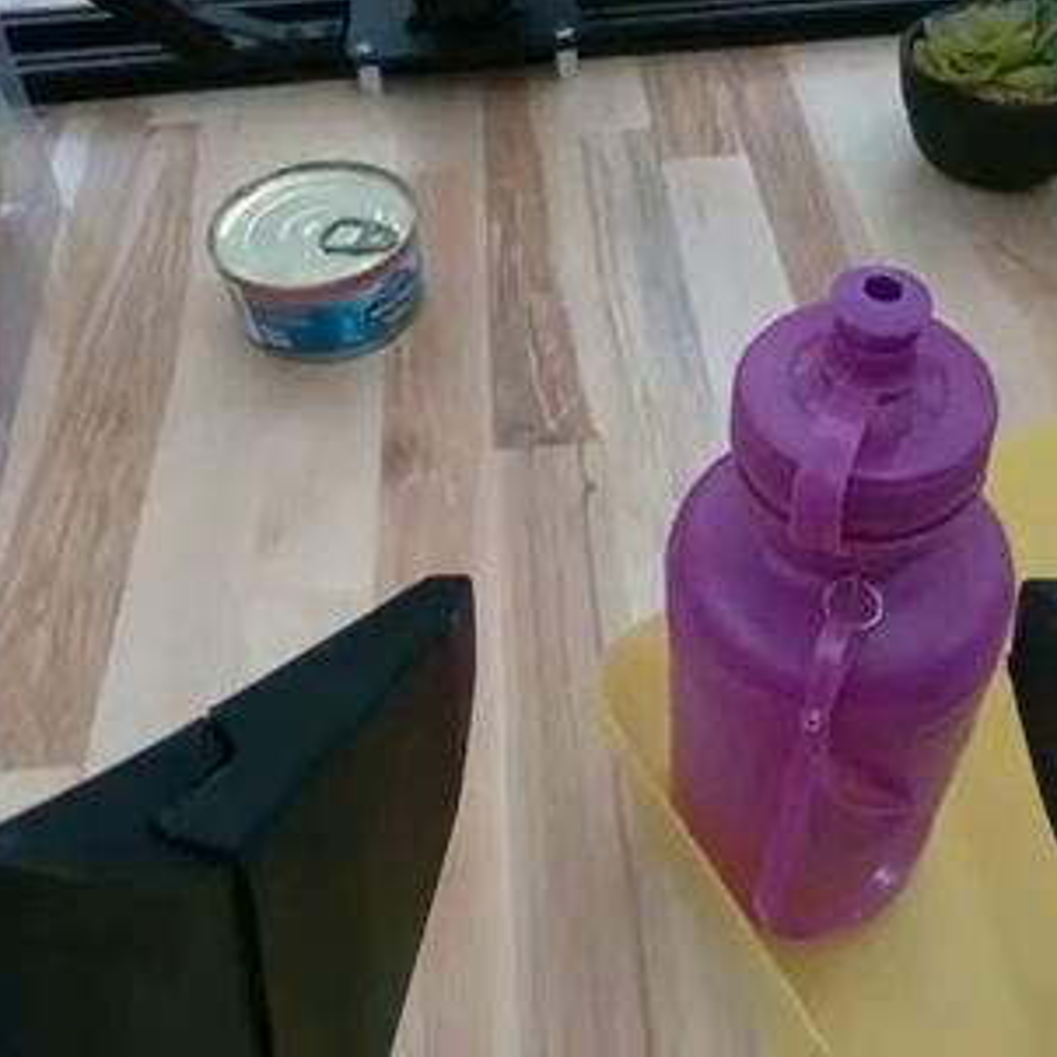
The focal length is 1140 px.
For someone looking through this camera's viewfinder, is the yellow tray @ (967, 974) on their left or right?
Right
Which side should I shove the purple bottle @ (841, 586) from, left or right, so it slides out of the frame across the closer side edge?
Left
